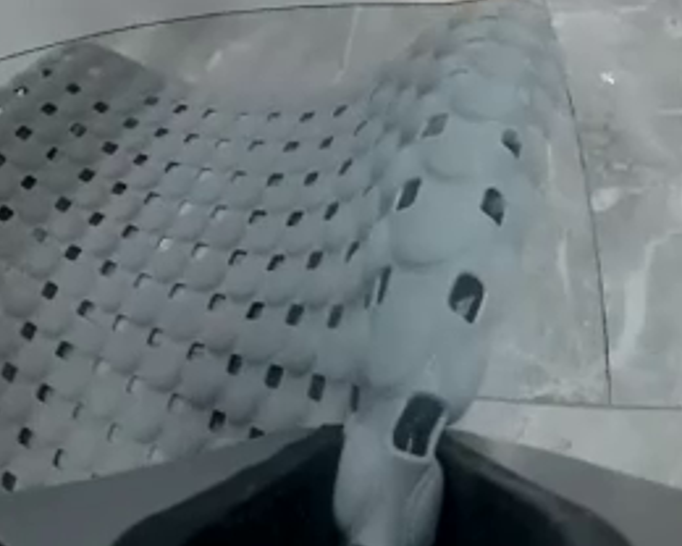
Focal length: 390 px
Prompt: Give me the range from the camera to pixel column 565, row 48.
[A] 9.7 cm
[B] 25.0 cm
[C] 15.6 cm
[D] 6.1 cm
Response: [B] 25.0 cm

Prompt: Give me the range from the camera to pixel column 292, row 69.
[A] 28.8 cm
[B] 7.5 cm
[C] 14.7 cm
[D] 56.4 cm
Response: [A] 28.8 cm

Prompt: Give me the range from the camera to pixel column 625, row 287.
[A] 16.8 cm
[B] 8.2 cm
[C] 4.0 cm
Response: [A] 16.8 cm

Prompt: Give me the range from the camera to pixel column 607, row 111.
[A] 38.5 cm
[B] 21.6 cm
Response: [B] 21.6 cm

Prompt: Give me the range from the camera to pixel column 560, row 329.
[A] 28.1 cm
[B] 47.2 cm
[C] 79.3 cm
[D] 16.7 cm
Response: [D] 16.7 cm

Prompt: Give me the range from the camera to pixel column 659, row 17.
[A] 25.4 cm
[B] 12.4 cm
[C] 6.0 cm
[D] 2.9 cm
Response: [A] 25.4 cm

Prompt: Depth estimate for pixel column 573, row 17, please.
[A] 26.7 cm
[B] 55.2 cm
Response: [A] 26.7 cm

Prompt: What's the length of the vector from pixel column 573, row 17 to pixel column 659, row 17?
[A] 9.6 cm
[B] 4.5 cm
[C] 1.0 cm
[D] 2.1 cm
Response: [A] 9.6 cm

